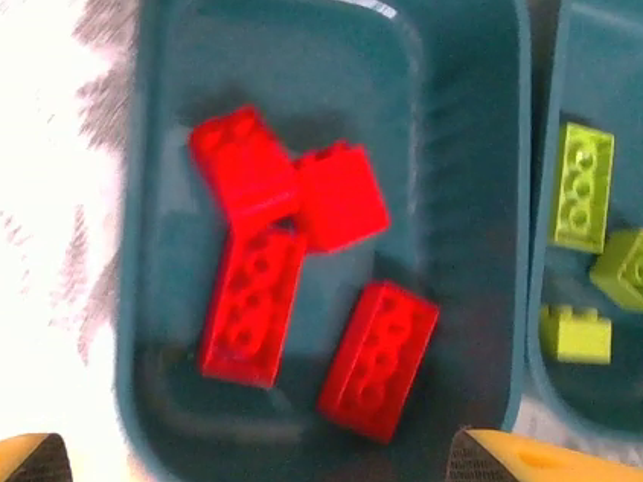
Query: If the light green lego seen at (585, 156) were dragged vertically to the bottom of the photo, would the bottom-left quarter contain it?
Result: no
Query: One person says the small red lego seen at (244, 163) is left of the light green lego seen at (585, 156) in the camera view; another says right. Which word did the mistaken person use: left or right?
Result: right
